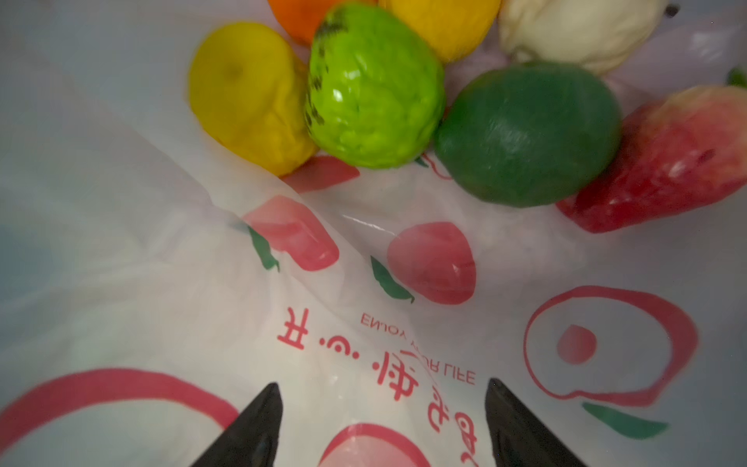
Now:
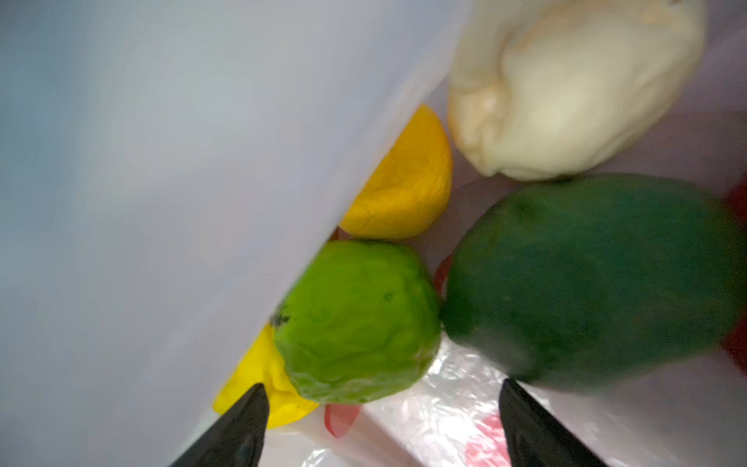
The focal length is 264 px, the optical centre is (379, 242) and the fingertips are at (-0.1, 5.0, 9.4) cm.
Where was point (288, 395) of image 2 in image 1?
[281, 123]
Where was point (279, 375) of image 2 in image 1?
[285, 97]
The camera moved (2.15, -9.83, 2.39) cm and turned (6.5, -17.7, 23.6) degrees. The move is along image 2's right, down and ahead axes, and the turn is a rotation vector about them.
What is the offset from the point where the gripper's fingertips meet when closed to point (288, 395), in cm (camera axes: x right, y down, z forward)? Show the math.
Same point in image 1: (281, 123)
Lens distortion: small
With the camera's turn undone = (281, 123) rotated by (-6.5, 17.7, -23.6) degrees = (338, 192)
Disparity in y = 192 - 395 = -203 px
Pixels from centre = 192 - 242 = -50 px
Depth = (focal length * move down - pixels from centre * move ahead) / disparity = (264 * (-9.83) - (-50) * 2.39) / (-203) = (-2595.12 - (-119.5)) / (-203) = -2475.62 / (-203) = 12.2 cm
Right of the camera ≈ -4.2 cm
Down from the camera ≈ 6.6 cm
Offset = (right, down, depth) - fingertips = (-4.2, 6.6, 12.2) - (-0.1, 5.0, 9.4) = (-4.1, 1.6, 2.8) cm
Would the fingertips close on that exact spot? no
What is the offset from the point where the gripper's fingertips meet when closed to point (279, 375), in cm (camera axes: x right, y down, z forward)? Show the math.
Same point in image 1: (285, 97)
Lens distortion: small
With the camera's turn undone = (285, 97) rotated by (-6.5, 17.7, -23.6) degrees = (333, 170)
Disparity in y = 170 - 375 = -205 px
Pixels from centre = 170 - 242 = -72 px
Depth = (focal length * move down - pixels from centre * move ahead) / disparity = (264 * (-9.83) - (-72) * 2.39) / (-205) = (-2595.12 - (-172.08)) / (-205) = -2423.04 / (-205) = 11.8 cm
Right of the camera ≈ -4.5 cm
Down from the camera ≈ 5.6 cm
Offset = (right, down, depth) - fingertips = (-4.5, 5.6, 11.8) - (-0.1, 5.0, 9.4) = (-4.4, 0.6, 2.4) cm
Would the fingertips close on that exact spot? no
